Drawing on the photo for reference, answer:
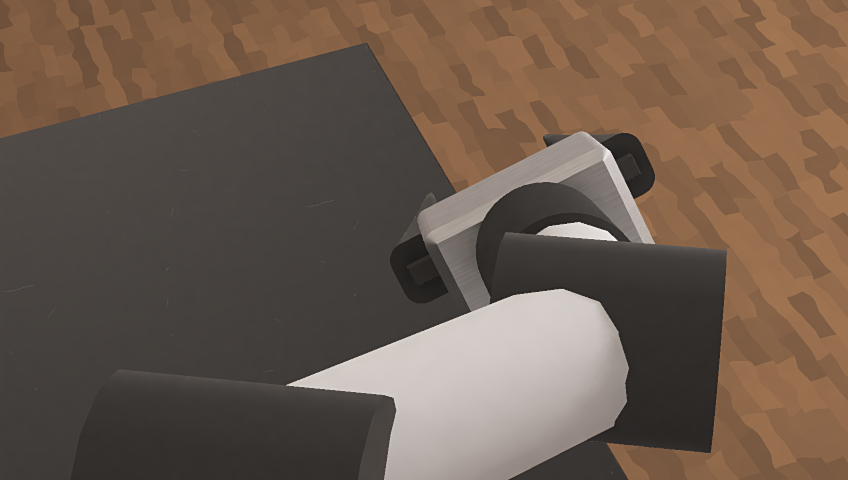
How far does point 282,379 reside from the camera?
3.885 ft

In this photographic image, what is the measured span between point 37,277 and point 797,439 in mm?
1014

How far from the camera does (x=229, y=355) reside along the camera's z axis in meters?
1.204

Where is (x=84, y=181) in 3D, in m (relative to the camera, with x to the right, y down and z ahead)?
(-0.274, -0.047, 1.355)

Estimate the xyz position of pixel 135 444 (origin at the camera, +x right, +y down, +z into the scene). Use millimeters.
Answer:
(-63, 45, 369)

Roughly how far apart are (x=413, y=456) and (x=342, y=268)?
2.848 feet

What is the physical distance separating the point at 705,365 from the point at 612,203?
176 mm

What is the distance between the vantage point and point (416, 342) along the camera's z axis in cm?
42.8

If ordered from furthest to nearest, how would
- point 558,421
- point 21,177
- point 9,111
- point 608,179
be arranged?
point 9,111
point 21,177
point 608,179
point 558,421

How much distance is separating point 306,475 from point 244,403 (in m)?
0.025

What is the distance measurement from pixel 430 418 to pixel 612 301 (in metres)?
0.079

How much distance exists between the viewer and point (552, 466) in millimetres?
1114

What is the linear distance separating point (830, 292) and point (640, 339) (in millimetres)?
1730

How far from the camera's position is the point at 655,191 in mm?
2281

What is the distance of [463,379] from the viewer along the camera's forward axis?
0.417 m

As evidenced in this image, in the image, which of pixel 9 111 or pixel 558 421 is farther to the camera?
pixel 9 111

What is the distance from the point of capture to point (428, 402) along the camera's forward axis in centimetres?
40.7

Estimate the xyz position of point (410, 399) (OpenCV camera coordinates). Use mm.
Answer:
(-3, 39, 405)

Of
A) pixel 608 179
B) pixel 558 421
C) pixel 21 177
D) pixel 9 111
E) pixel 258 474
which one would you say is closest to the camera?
pixel 258 474

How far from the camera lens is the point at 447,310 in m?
1.226

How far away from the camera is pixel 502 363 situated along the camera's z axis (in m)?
0.427
